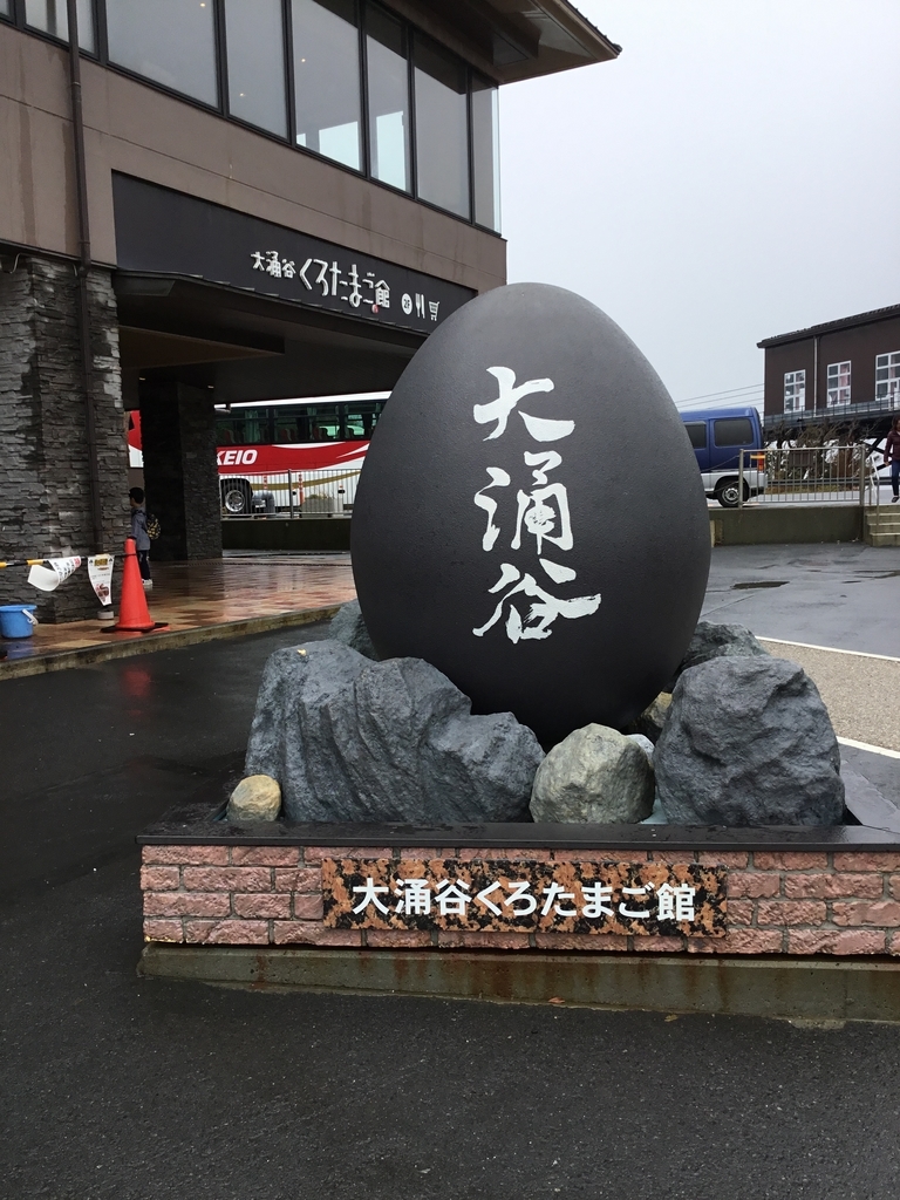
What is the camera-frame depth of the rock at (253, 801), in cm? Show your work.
Edges: (229, 799), (281, 798)
Real size parallel to the image plane ≈ 13.8 cm
Apparent size = √((281 - 229)² + (799 - 798)²) = 52 px
Focal length ≈ 1080 px
Depth = focal length × real size / apparent size = 1080 × 13.8 / 52 = 286.6 cm
